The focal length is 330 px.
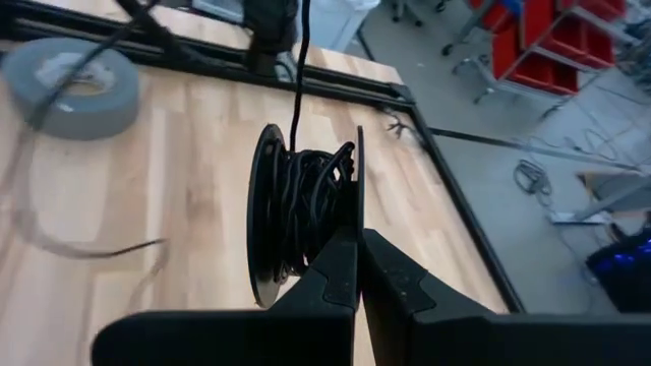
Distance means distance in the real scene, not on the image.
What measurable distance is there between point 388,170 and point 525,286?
169.2cm

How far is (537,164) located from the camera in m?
2.794

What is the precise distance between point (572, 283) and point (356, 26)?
2.045 m

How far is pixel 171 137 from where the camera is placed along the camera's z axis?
18.43 inches

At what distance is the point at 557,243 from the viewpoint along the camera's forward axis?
2226 mm

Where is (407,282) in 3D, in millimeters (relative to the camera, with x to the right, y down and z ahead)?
(17, 20, 69)

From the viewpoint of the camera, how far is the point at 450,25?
12.947 feet

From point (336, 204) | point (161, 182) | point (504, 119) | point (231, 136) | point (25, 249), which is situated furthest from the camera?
point (504, 119)

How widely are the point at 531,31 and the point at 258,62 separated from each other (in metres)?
2.890

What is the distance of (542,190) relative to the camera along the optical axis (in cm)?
256.7

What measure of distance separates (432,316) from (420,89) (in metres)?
2.860

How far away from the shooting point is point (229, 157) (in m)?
0.491

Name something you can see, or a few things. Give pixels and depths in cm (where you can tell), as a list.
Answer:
- small black spool (296, 212): 11.9 cm
- wire (301, 61)

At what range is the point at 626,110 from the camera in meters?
4.826

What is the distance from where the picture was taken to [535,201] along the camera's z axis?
242.3 centimetres

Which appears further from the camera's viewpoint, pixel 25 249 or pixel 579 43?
pixel 579 43

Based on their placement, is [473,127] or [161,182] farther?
[473,127]

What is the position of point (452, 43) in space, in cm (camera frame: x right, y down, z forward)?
(127.7, -144.8, 334.1)
